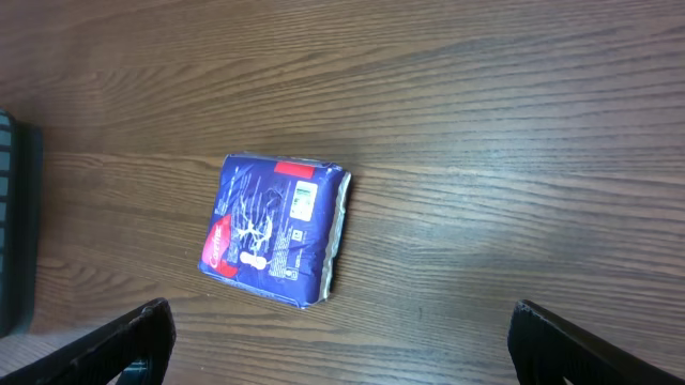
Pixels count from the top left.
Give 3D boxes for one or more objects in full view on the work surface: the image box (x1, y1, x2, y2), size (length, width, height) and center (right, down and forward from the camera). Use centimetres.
1. purple plastic package: [198, 153, 351, 308]; [12.3, 12.0, 6.6]; [-5.8, 3.0, 33.7] cm

